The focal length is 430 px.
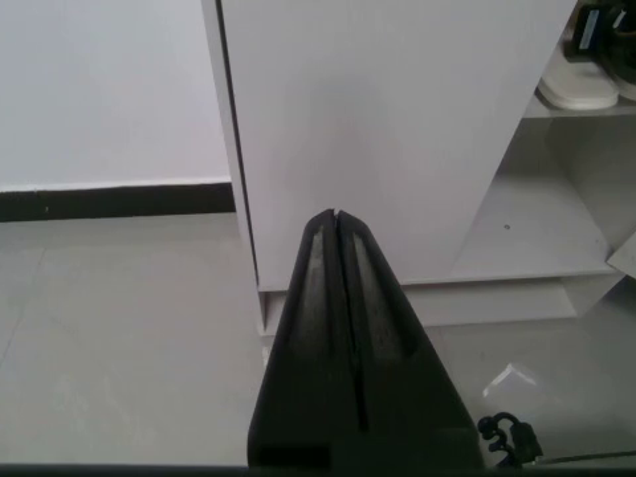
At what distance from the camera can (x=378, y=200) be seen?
473 millimetres

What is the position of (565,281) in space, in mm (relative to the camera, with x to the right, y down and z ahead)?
(429, 75, 762)

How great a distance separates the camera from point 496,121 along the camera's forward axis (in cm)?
40.7

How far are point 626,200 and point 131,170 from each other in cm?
80.1

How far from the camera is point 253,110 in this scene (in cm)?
37.2

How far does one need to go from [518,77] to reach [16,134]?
2.487 feet

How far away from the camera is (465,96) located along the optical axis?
1.256 ft

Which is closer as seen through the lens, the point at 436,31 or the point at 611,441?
the point at 436,31

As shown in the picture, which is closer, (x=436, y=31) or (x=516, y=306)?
(x=436, y=31)

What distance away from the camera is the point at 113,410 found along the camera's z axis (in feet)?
2.051

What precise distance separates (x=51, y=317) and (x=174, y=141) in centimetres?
37.1

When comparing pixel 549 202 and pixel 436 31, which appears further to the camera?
pixel 549 202

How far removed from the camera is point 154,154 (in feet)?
2.484

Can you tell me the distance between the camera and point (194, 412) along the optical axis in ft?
2.069

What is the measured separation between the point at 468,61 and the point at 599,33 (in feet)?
0.805

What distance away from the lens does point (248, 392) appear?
652mm

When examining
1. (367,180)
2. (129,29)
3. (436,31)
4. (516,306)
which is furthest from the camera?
(516,306)

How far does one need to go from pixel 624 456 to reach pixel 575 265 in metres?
0.284

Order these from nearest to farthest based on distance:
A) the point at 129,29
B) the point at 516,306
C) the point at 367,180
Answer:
1. the point at 367,180
2. the point at 129,29
3. the point at 516,306

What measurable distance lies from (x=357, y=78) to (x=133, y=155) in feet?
1.765

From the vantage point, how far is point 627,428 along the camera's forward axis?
654 millimetres

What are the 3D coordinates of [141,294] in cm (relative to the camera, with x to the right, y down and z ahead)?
(-31.6, 10.0, 74.5)

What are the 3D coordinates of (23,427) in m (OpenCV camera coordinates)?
(-0.436, 0.279, 0.603)
